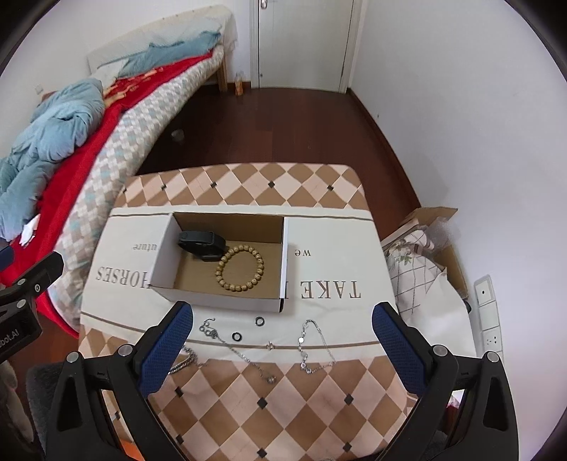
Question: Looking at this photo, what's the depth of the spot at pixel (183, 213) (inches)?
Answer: ~12 inches

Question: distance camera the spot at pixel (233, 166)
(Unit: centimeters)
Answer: ~46 centimeters

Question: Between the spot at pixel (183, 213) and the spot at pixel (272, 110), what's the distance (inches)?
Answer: ~59 inches

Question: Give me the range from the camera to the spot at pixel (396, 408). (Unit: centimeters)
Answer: ~22 centimeters

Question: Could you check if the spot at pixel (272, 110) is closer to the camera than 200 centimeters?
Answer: Yes

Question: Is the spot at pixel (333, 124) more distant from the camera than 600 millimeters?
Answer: Yes

